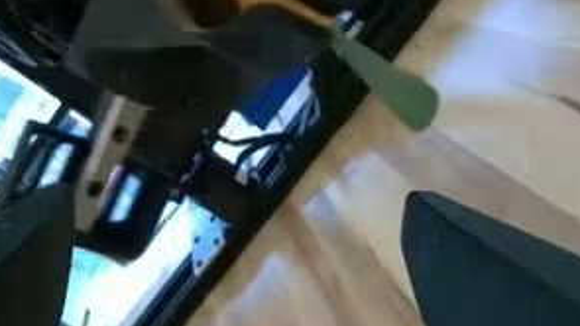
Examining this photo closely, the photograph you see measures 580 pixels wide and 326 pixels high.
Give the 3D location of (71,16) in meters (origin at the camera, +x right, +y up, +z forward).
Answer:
(-0.074, 0.049, 0.204)

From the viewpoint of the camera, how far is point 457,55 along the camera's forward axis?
1.758 ft

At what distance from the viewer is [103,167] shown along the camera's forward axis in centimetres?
20.5

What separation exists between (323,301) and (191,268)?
22.9 centimetres

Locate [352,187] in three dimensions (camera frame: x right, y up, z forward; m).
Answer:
(0.050, -0.020, 0.554)

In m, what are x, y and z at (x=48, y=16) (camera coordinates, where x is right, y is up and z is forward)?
(-0.083, 0.050, 0.207)

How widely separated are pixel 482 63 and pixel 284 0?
0.384 metres

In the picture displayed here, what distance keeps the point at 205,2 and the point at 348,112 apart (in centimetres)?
47.4

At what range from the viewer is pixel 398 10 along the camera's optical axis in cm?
63.2

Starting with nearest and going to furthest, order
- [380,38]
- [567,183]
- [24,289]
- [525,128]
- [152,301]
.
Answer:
[24,289] → [567,183] → [525,128] → [380,38] → [152,301]

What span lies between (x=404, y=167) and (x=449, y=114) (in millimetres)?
52

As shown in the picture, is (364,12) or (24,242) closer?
(24,242)

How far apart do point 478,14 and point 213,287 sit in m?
0.363

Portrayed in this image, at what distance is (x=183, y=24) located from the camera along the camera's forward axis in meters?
0.169

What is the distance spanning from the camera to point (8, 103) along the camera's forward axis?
116.72 inches

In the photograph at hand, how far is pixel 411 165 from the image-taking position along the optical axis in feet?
1.639

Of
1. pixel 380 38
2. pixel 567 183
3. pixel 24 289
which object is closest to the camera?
pixel 24 289

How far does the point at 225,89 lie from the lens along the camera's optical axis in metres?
0.200

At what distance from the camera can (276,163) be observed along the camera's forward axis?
65.9 centimetres

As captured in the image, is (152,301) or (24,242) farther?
(152,301)

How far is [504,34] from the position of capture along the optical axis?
49.7cm

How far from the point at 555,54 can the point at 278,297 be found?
0.283m

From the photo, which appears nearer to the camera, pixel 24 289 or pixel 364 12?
pixel 24 289
